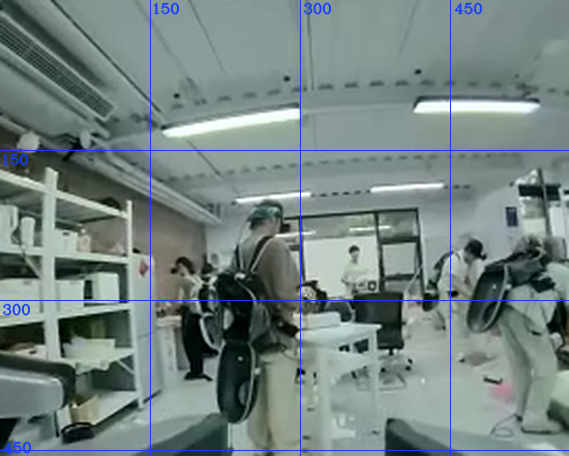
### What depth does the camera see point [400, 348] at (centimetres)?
278 centimeters

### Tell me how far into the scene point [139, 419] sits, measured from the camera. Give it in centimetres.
235 centimeters

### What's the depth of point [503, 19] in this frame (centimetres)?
186 centimeters

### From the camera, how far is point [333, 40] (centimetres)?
228 centimeters

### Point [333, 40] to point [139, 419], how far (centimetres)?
351 centimeters

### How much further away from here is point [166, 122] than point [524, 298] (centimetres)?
142 centimeters

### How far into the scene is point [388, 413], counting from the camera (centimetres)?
221 centimeters

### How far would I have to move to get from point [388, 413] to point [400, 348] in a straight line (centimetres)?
72 centimeters

